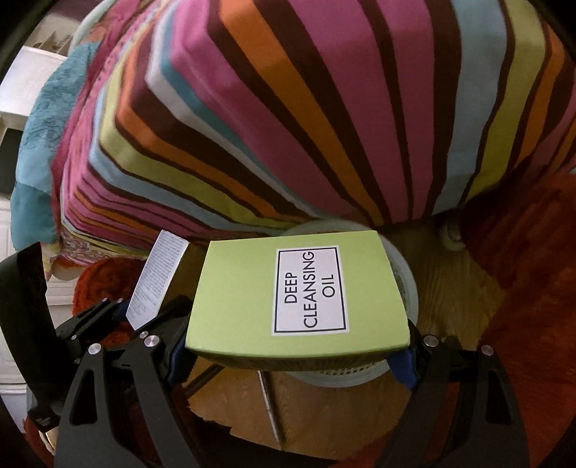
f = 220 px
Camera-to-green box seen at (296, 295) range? around 3 inches
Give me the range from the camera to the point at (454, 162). around 6 inches
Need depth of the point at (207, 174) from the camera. around 7 inches
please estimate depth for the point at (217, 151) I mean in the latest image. around 6 inches
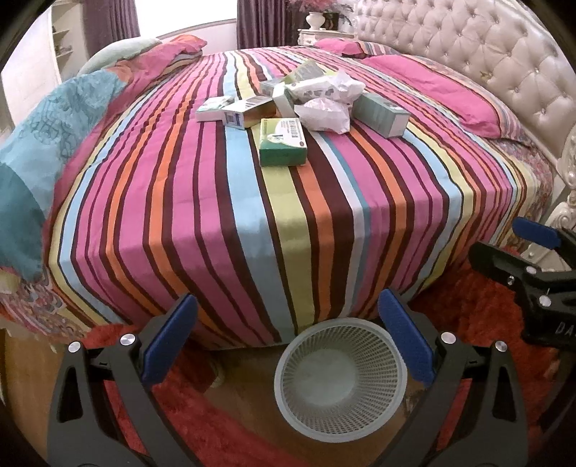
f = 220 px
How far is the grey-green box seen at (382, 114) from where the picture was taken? around 11 inches
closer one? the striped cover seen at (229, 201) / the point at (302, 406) the striped cover seen at (229, 201)
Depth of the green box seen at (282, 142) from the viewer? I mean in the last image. around 9 inches
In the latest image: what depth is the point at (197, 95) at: around 17 inches
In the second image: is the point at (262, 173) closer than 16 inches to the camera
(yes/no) yes
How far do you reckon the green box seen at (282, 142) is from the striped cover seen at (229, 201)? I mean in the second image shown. around 3 inches
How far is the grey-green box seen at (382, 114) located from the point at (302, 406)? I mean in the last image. around 24 inches
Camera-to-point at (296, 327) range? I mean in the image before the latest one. around 3 inches
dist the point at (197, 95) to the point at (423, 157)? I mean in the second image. around 20 inches
